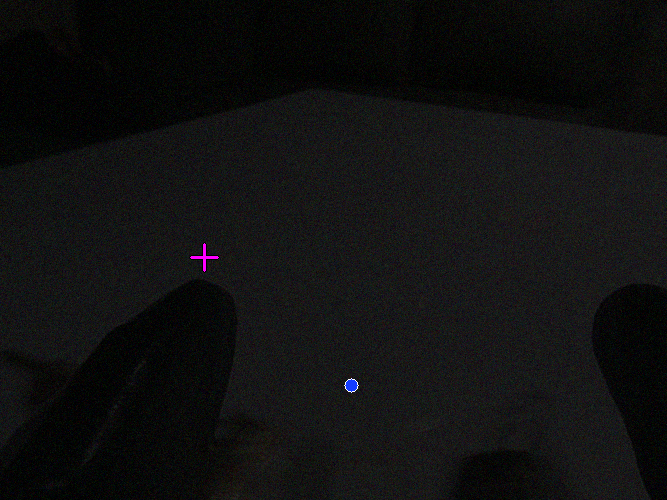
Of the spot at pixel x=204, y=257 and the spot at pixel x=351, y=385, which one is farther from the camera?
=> spot at pixel x=204, y=257
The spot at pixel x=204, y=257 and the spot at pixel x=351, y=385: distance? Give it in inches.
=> 5.4
